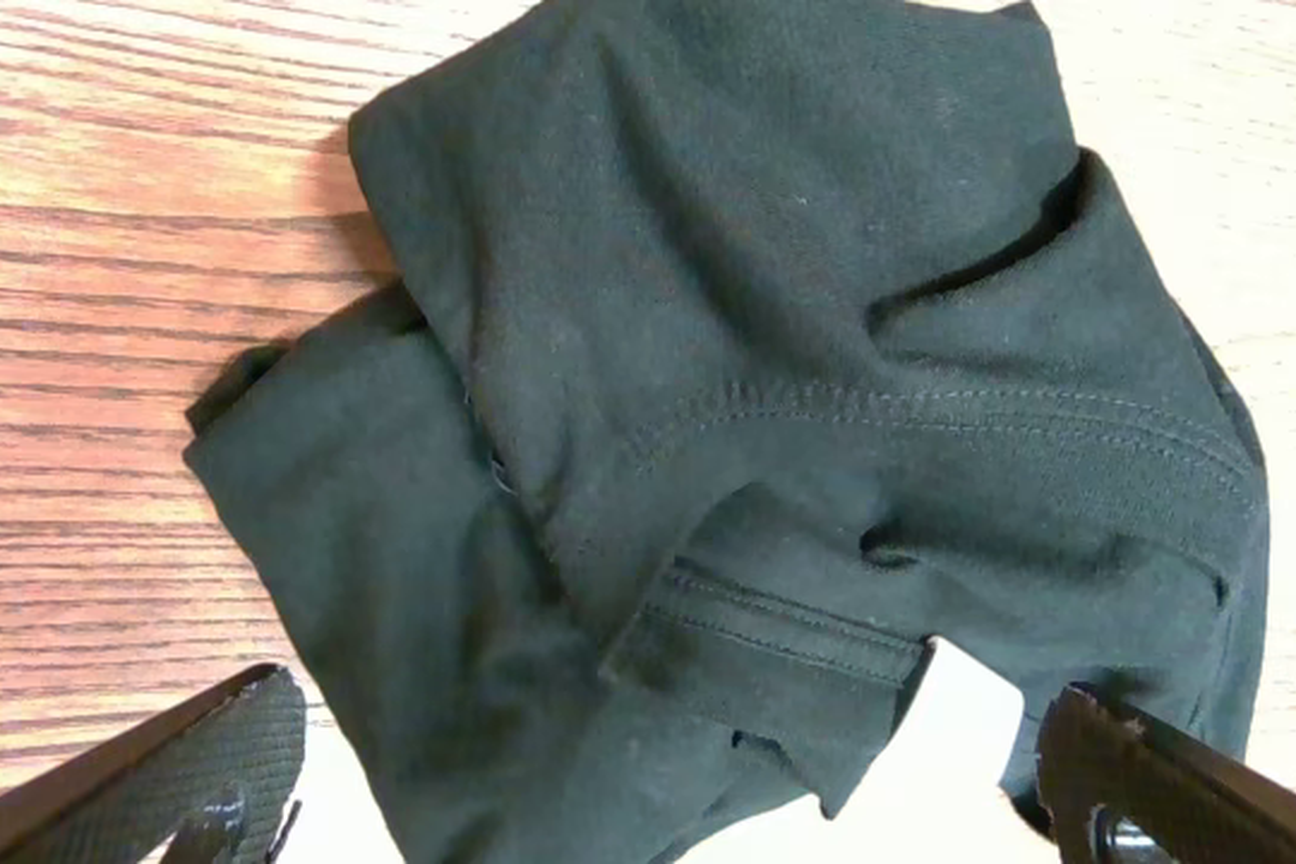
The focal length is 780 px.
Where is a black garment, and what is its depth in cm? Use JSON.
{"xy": [862, 418], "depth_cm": 14.2}
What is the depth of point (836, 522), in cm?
16.6
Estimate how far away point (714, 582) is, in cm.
15.8
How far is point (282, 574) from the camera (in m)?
0.153
